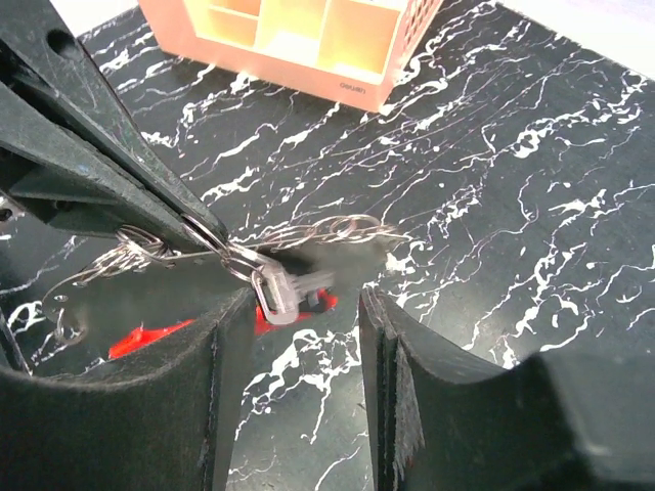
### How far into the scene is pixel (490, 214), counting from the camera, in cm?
39.4 centimeters

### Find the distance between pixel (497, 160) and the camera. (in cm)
42.4 centimeters

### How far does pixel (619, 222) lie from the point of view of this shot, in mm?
381 millimeters

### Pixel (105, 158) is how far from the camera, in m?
0.132 meters

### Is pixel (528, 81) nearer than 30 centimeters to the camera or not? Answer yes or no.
No

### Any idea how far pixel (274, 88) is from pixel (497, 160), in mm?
278 millimeters

